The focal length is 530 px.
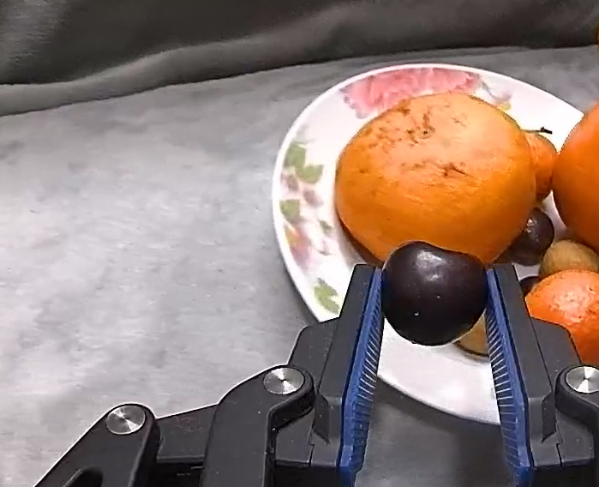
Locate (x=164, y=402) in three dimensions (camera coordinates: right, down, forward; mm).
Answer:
(-48, 54, 170)

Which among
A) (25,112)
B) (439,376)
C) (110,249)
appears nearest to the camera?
(439,376)

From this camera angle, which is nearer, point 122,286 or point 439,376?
point 439,376

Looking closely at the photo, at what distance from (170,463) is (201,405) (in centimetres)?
9.6

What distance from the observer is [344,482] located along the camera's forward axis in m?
0.08

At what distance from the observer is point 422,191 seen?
6.44 inches

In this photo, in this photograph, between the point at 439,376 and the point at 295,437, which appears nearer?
the point at 295,437

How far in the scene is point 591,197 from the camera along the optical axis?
17.4 centimetres

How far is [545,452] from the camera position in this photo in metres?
0.07

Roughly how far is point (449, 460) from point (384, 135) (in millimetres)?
114

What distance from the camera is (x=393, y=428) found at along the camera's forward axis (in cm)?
17.0

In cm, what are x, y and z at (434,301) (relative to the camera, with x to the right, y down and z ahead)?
(2.8, 1.3, 10.8)

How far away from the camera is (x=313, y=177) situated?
203 millimetres

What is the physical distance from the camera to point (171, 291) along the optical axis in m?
0.19

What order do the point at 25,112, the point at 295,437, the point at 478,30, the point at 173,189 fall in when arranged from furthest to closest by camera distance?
1. the point at 478,30
2. the point at 25,112
3. the point at 173,189
4. the point at 295,437

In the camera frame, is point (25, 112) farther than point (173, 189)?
Yes

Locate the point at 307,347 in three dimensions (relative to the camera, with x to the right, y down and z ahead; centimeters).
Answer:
(0.1, 2.0, 9.9)

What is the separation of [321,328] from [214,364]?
8.7cm

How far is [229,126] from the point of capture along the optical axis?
246 millimetres

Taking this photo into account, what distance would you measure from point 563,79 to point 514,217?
194 millimetres

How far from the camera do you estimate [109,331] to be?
18.2cm

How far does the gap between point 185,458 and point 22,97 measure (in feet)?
0.76

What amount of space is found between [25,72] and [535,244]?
26.2cm
